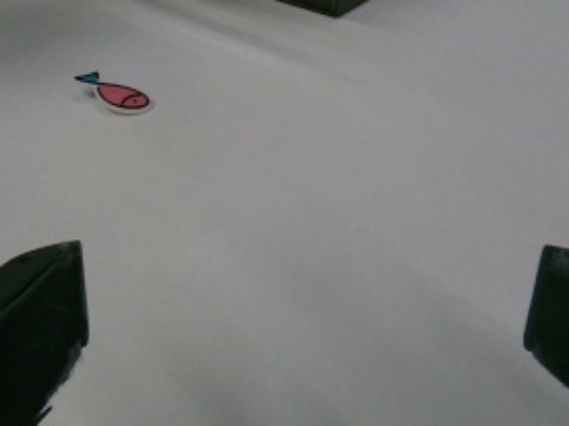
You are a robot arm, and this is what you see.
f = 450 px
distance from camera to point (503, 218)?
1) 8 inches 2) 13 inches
1)
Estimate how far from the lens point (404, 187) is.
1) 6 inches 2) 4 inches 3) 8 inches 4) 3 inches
3)
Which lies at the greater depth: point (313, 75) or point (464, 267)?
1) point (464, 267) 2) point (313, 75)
2)
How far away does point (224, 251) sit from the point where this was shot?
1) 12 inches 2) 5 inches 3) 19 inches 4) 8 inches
4)
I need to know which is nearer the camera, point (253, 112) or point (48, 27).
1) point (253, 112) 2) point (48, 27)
1)
